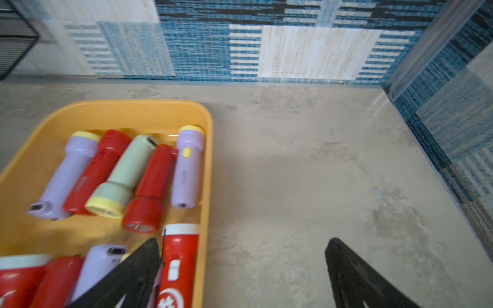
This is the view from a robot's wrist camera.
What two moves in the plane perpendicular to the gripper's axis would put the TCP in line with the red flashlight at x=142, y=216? left 12.9 cm, down 7.8 cm
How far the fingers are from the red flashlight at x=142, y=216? 18.0 cm
